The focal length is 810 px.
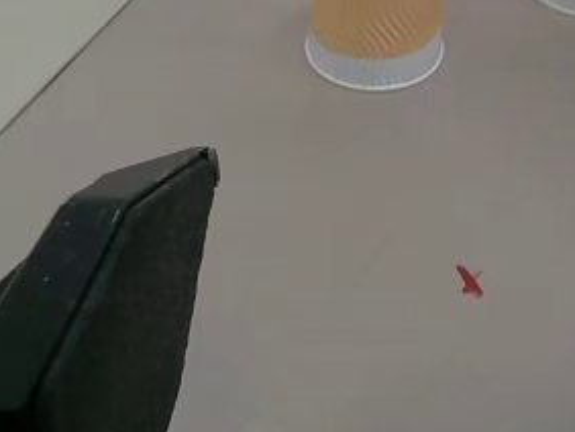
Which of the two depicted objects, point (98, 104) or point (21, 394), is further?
point (98, 104)

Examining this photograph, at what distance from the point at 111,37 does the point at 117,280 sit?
1.270 feet

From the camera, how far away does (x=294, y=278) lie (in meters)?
0.324

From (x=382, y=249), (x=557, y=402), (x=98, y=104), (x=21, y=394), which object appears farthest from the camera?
(x=98, y=104)

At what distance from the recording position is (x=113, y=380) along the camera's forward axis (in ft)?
0.246

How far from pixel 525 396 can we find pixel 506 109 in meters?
0.156

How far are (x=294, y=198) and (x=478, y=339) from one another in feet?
0.331

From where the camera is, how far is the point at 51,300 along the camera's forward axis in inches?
2.78

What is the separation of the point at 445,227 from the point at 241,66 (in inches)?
5.73

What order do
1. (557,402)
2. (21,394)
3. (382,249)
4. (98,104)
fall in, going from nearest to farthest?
(21,394)
(557,402)
(382,249)
(98,104)

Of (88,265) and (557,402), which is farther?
(557,402)

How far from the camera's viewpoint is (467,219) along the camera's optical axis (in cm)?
33.9

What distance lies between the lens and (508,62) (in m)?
0.408

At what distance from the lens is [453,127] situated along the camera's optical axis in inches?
14.87

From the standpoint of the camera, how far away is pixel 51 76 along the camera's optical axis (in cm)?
42.1

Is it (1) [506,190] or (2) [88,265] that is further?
(1) [506,190]

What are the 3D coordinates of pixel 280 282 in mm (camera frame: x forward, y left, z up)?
(324, 2, -25)

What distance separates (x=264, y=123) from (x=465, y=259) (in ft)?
0.396

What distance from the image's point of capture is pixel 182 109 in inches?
15.66

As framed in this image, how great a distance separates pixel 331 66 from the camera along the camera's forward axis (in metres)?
0.405

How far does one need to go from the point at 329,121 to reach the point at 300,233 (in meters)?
0.071

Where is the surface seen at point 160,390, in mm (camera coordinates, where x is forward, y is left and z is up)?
(88, 13, -18)

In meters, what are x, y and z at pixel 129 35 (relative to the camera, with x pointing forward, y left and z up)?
(0.441, 0.083, 0.097)
